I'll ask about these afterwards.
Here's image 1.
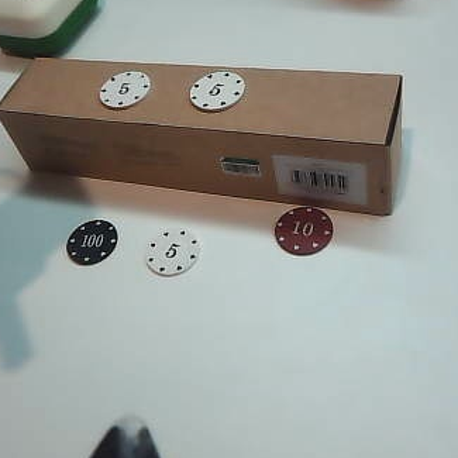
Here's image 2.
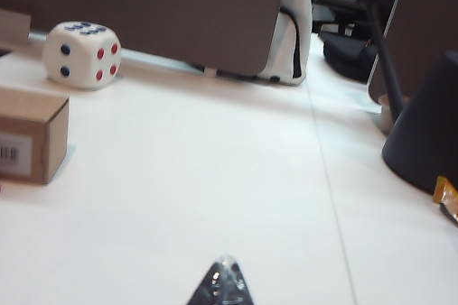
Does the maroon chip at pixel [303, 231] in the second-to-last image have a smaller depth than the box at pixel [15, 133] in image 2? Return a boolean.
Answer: false
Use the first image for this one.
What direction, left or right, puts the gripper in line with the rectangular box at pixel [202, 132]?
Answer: right
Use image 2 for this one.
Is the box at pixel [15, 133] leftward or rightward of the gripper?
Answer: left
